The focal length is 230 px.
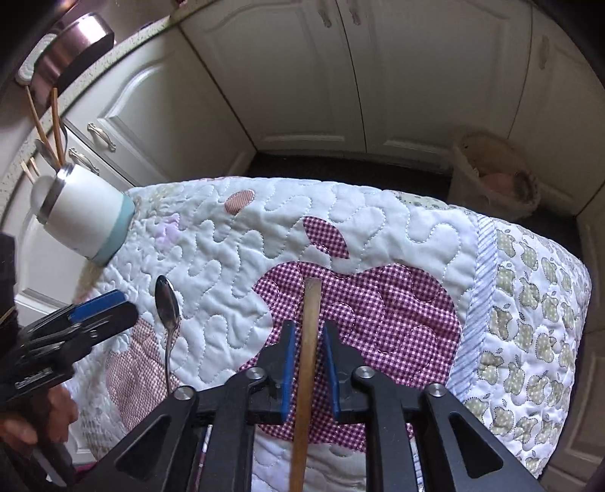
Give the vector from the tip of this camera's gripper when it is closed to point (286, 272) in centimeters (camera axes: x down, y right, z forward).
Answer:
(-3.4, -1.2, 1.6)

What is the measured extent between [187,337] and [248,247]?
80mm

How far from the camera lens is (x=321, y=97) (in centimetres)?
56.3

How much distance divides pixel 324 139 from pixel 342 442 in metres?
0.84

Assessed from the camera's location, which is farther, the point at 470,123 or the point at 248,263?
the point at 470,123

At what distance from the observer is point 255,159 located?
35.58 inches

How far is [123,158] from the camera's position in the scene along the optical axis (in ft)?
1.31

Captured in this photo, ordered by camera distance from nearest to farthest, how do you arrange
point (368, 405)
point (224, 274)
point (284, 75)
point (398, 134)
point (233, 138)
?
point (368, 405) → point (224, 274) → point (284, 75) → point (398, 134) → point (233, 138)

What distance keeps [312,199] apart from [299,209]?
0.01m

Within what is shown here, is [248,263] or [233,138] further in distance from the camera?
[233,138]

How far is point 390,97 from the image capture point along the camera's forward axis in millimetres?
480

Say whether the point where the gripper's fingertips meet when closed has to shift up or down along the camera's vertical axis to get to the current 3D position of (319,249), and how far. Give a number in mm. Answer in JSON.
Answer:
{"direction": "up", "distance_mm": 48}

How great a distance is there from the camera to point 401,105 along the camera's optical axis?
19.31 inches

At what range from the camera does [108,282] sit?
20.9 centimetres

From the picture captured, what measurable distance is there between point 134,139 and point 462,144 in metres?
0.85

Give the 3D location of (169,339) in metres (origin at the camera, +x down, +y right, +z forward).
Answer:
(0.055, -0.105, 0.155)

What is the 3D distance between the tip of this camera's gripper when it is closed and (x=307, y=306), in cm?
1.5

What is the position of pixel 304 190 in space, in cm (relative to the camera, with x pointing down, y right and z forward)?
(-5.6, 0.0, 16.1)

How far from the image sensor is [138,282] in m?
0.18

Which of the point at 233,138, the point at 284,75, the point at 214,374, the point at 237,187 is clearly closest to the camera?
the point at 214,374

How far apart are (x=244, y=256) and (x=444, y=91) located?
25.12 inches

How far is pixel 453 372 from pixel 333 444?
0.07 meters

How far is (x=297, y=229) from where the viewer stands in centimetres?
14.9

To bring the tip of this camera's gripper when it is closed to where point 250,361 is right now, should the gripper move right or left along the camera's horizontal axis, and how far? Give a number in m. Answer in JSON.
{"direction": "left", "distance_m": 0.034}

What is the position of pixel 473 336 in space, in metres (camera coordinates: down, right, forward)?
(0.037, 0.093, 0.100)

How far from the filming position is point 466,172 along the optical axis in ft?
1.30

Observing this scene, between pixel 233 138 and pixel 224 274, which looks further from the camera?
pixel 233 138
